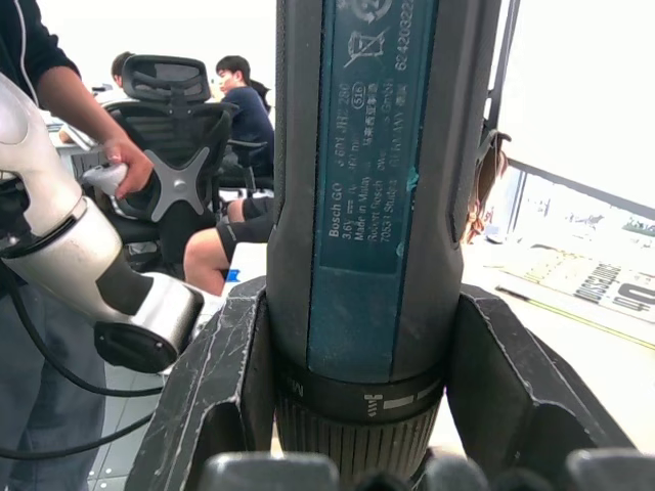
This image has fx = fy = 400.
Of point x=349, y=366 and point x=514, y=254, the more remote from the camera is point x=514, y=254.
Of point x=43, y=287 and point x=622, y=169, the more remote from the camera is point x=622, y=169.
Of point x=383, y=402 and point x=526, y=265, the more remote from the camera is point x=526, y=265.
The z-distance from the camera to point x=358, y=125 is 61 mm.
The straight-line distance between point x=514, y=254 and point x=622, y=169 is 459 mm.
